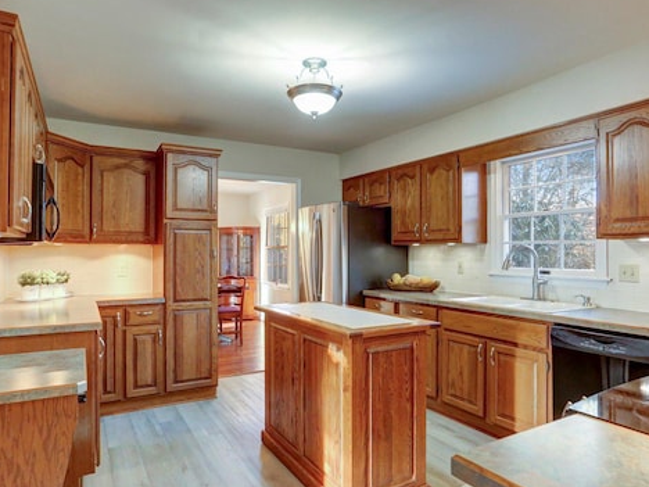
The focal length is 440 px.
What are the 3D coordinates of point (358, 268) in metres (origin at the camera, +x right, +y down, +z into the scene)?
(0.33, 0.25, 4.27)

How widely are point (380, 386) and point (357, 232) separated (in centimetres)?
235

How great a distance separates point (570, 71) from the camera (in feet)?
9.70

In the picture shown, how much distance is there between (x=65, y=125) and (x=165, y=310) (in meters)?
1.92

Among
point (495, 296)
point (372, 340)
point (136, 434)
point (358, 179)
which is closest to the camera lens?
point (372, 340)

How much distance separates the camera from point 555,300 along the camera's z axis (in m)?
3.24

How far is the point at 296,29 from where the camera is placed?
2.39 meters

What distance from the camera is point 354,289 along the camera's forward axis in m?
4.21

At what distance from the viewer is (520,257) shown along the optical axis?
3.62 meters

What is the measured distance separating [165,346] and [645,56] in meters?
3.95

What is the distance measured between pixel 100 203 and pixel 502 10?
3.37 meters

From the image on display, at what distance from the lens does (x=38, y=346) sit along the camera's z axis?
2.27 meters

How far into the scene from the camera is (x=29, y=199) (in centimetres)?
213

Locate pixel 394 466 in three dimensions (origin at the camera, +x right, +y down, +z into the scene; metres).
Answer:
(0.34, 1.10, 2.13)

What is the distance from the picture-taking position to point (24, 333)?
2.23m

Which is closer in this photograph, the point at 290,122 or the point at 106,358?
the point at 106,358

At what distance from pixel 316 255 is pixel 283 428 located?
2.08 meters

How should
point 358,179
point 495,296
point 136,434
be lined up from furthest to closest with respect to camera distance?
point 358,179 → point 495,296 → point 136,434

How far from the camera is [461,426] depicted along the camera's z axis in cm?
321

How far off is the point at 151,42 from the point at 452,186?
2.57m

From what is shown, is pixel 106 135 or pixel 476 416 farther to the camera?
pixel 106 135

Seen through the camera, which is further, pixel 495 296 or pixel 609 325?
pixel 495 296

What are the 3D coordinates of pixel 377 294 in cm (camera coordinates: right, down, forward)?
(49, 48, 402)
